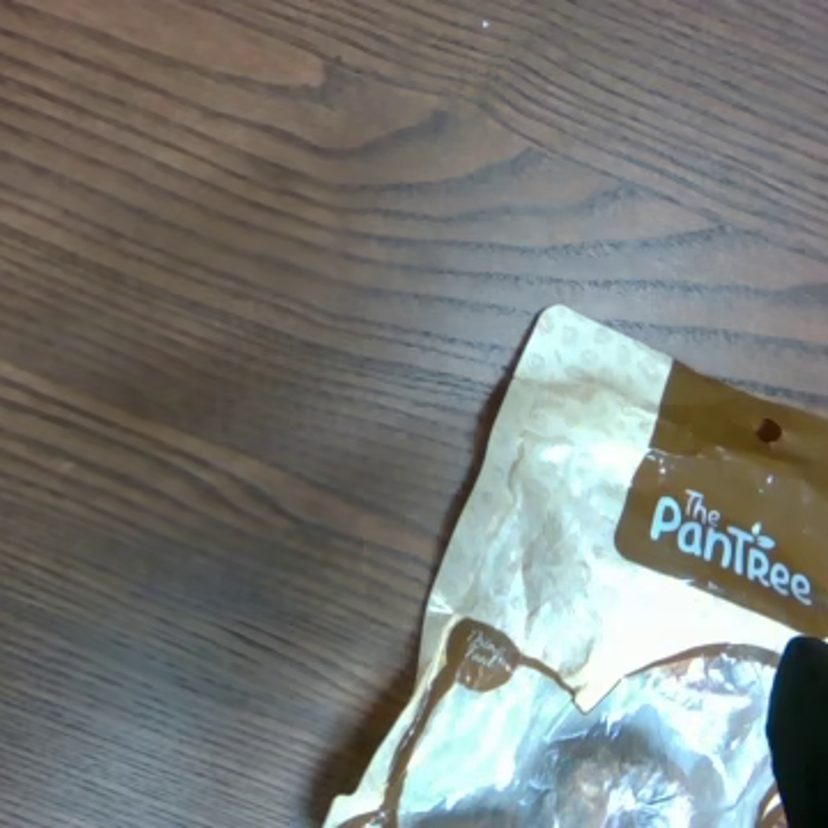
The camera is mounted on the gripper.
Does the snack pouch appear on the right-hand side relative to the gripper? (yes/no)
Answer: yes
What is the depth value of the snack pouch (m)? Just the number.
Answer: 0.216
